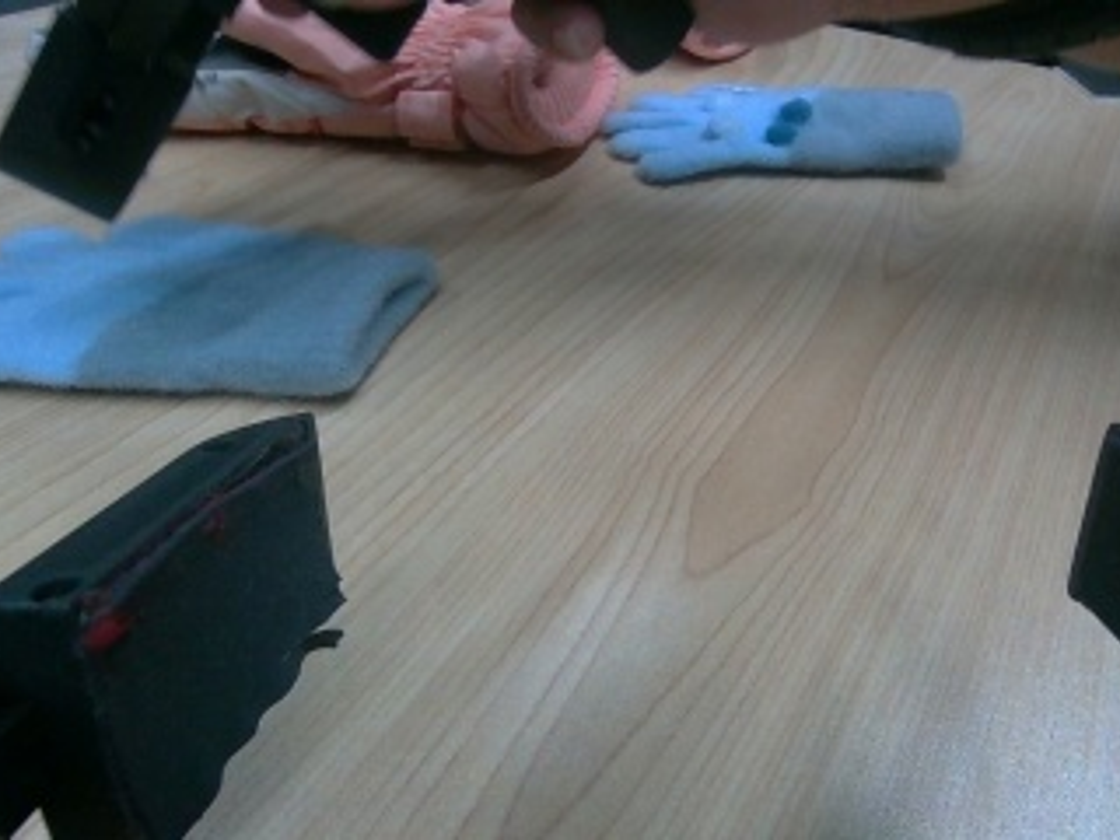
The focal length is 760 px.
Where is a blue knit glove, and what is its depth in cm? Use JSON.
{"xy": [698, 131], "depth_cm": 28.4}
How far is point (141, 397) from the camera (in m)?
0.181
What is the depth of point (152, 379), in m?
0.177
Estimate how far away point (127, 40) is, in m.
0.141
